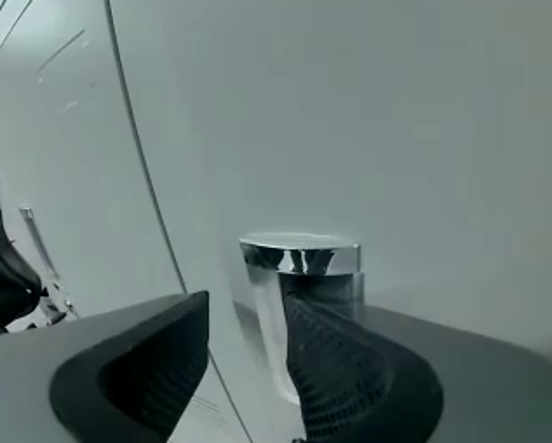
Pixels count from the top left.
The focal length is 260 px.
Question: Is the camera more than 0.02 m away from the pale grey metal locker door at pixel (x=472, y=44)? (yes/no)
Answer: yes

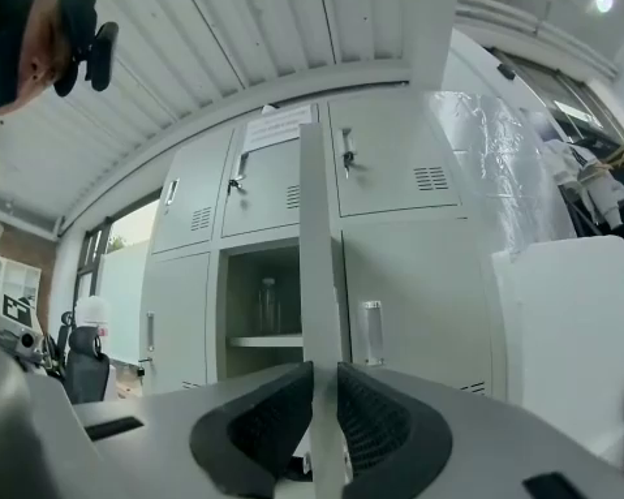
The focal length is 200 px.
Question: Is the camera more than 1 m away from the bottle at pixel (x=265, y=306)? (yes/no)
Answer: no

